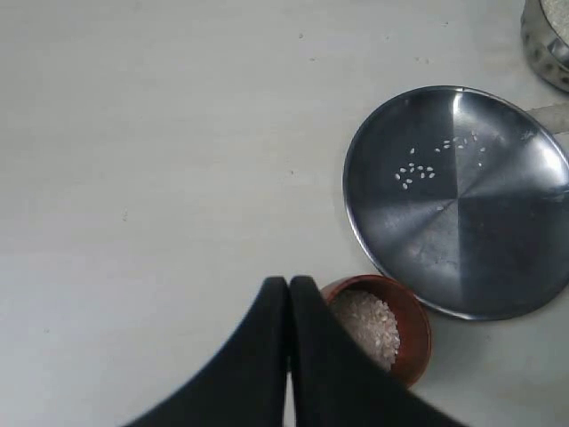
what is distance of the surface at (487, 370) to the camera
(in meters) about 0.326 meters
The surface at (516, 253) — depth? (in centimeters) about 35.6 centimeters
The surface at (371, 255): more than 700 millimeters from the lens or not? no
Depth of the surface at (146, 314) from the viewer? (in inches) about 12.4 inches
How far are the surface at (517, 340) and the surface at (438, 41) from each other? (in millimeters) about 283 millimeters
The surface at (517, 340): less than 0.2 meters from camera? no
